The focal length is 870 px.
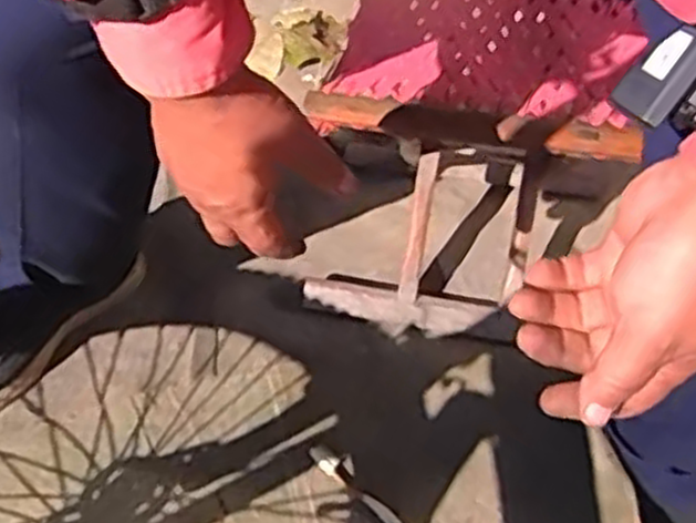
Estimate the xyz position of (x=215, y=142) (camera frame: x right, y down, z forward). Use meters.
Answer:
(-0.070, -0.064, 0.456)

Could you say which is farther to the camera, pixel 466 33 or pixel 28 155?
pixel 466 33

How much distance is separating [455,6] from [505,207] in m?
0.29

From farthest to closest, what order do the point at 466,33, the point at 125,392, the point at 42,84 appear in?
the point at 125,392
the point at 466,33
the point at 42,84

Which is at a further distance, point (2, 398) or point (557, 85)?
point (2, 398)

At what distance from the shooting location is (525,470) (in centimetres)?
84.2

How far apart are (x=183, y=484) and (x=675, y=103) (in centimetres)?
59.4

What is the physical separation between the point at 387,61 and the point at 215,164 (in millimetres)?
332

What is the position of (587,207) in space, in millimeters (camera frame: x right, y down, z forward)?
(287, -66, 1033)

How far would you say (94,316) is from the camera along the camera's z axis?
0.92m

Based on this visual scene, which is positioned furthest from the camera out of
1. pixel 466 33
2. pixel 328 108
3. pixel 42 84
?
pixel 466 33

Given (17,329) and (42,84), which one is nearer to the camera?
(42,84)

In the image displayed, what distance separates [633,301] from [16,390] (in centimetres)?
66.6

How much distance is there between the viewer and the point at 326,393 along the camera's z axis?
88.6 cm

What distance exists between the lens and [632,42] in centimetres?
78.7

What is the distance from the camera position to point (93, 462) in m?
0.84

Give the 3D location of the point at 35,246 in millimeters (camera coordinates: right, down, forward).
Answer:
(-255, -14, 715)

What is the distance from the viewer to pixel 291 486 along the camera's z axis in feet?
2.71

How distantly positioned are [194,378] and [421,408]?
0.23 meters

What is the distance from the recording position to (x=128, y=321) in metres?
0.94

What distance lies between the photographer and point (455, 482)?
0.84 metres

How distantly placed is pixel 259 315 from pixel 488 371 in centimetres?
25.0

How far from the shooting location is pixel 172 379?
0.90 m
